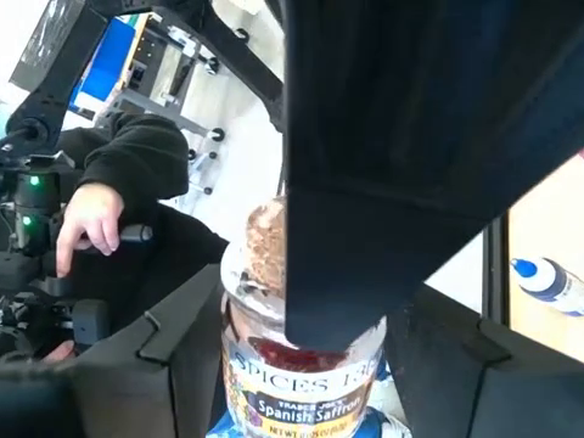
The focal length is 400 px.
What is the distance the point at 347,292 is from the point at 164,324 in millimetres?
33

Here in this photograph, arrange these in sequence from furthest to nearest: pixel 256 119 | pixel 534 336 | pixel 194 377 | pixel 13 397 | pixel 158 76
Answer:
pixel 158 76 → pixel 256 119 → pixel 534 336 → pixel 194 377 → pixel 13 397

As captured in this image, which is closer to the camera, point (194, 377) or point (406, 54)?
point (406, 54)

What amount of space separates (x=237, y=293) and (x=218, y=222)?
2996mm

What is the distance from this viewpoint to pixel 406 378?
0.286 ft

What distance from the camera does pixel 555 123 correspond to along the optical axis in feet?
0.15

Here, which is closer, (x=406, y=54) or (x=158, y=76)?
(x=406, y=54)

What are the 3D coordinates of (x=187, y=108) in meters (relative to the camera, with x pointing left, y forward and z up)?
(1.177, 4.366, 1.238)

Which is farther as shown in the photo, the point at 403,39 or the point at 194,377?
the point at 194,377

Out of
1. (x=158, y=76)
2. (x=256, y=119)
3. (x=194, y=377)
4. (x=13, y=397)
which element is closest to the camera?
(x=13, y=397)

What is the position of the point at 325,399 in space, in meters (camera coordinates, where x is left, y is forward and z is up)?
(-0.007, 0.084, -0.038)

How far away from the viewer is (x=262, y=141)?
2918 millimetres

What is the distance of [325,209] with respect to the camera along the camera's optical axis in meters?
0.06

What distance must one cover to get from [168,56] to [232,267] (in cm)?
435.7

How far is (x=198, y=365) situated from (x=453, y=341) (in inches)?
1.84

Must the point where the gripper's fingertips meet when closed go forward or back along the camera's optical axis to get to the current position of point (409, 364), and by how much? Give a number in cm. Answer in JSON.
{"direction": "back", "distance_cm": 2.4}

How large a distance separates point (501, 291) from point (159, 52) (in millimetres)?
4107

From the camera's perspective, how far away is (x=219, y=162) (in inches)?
134.79

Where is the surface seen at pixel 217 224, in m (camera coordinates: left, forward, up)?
(0.585, 3.034, -0.042)

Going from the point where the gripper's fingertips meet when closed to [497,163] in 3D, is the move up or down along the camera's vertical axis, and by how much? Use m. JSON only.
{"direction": "up", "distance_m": 0.024}

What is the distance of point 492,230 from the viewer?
476 millimetres

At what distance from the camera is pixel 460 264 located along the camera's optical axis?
0.49m

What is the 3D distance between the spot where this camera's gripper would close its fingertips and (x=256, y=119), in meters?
3.15

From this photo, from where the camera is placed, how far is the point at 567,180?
430 millimetres

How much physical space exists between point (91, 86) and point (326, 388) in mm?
3378

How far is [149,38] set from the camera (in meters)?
3.75

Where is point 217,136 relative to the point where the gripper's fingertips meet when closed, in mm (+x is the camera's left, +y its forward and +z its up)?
(693, 3459, 767)
